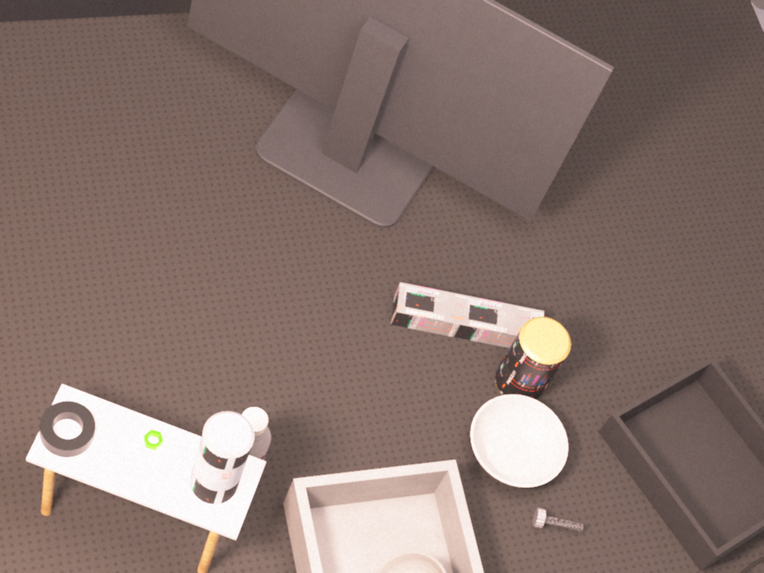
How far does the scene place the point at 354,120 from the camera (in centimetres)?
212.0

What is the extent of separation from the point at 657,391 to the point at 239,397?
53.4 cm

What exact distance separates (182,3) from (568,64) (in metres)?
1.475

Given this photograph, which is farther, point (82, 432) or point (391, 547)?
point (391, 547)

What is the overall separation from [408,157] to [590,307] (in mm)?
322

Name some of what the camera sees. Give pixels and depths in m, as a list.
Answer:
- bowl (519, 441): 2.060 m
- box (459, 315): 2.096 m

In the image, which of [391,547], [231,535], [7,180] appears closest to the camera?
[231,535]

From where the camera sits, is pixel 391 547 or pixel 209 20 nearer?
pixel 391 547

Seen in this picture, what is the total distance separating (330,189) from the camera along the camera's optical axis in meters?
2.183

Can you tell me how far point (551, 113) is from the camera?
197.0 cm

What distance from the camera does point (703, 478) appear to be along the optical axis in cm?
209.0

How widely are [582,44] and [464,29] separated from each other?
0.529m

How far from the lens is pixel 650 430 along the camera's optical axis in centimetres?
211.0

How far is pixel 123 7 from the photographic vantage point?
3168mm

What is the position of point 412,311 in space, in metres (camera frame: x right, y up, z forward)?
(0.039, -0.032, 2.084)

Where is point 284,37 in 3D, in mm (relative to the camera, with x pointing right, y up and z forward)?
(-126, 323, 2105)

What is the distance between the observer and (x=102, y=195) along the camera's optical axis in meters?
2.115

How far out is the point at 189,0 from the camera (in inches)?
126.42
